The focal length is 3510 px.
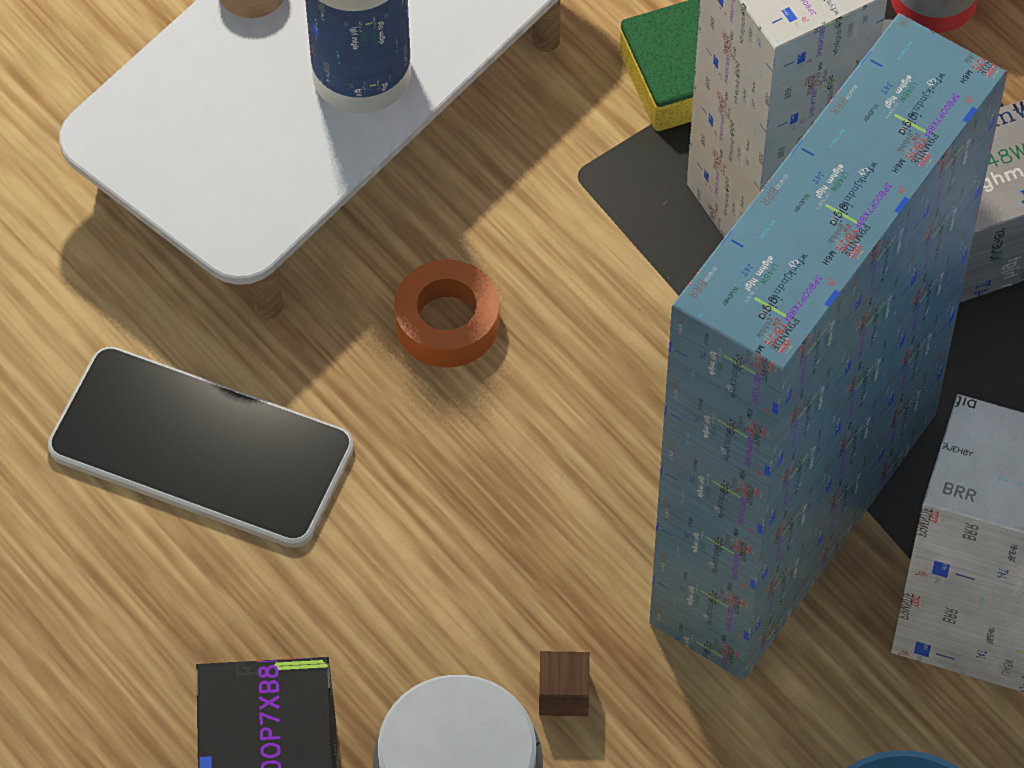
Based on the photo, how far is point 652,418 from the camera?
1.861 metres

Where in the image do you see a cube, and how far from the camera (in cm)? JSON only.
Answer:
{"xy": [564, 683], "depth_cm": 175.8}

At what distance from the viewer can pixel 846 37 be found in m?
1.745

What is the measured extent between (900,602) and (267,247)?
0.377 m

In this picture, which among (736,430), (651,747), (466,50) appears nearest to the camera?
(736,430)

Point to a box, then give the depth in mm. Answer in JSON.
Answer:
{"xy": [817, 342], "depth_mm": 1535}

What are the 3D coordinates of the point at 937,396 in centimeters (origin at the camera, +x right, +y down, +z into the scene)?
(22.3, 0.7, 183.9)

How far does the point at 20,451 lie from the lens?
1.852 metres

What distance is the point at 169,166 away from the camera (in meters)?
1.860

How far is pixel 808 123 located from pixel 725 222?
120 mm

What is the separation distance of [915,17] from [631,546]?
367 mm

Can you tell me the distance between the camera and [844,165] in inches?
61.34

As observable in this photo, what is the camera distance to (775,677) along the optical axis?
1786 mm

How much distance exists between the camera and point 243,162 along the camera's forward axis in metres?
1.861

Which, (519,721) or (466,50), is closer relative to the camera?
(519,721)

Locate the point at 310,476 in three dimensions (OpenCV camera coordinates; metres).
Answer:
(-0.105, 0.048, 1.835)

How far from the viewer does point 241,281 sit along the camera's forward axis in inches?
72.05

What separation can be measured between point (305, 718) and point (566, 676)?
0.145 metres
